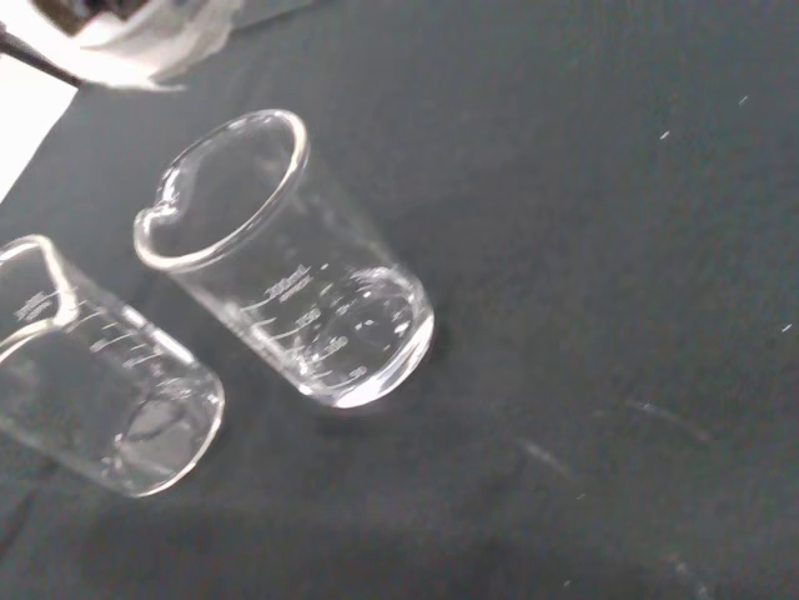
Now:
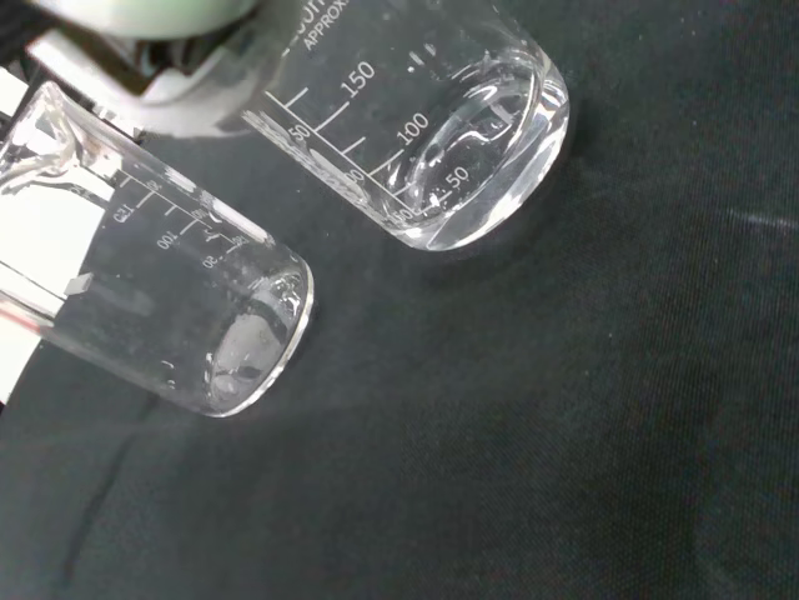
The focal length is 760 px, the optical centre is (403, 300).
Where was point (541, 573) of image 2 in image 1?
out of view
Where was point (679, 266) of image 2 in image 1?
[486, 470]
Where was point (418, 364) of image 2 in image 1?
[309, 492]
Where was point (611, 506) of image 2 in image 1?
out of view
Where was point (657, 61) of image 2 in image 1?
[490, 313]
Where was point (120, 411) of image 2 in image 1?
[19, 465]
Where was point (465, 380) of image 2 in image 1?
[343, 513]
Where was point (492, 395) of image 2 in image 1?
[361, 529]
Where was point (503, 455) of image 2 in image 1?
[366, 574]
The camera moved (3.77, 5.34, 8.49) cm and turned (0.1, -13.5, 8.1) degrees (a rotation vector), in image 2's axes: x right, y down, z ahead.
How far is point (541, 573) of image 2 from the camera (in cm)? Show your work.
Same point in image 1: out of view, so can't triangulate
Depth by eye ~ 13.5 cm
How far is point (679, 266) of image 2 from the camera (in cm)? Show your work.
Same point in image 1: (486, 470)
Lens distortion: small
Corrected for the turn = (486, 470) rotated by (-0.1, 13.5, -8.1) degrees = (700, 454)
Parallax in y = 454 - 266 = 188 px
Pixels from centre = 454 - 300 = 154 px
Depth = (focal length * move down - pixels from centre * move ahead) / parallax = (760 * 5.34 - 154 * 8.49) / 188 = (4058.4 - 1307.46) / 188 = 2750.94 / 188 = 14.6 cm
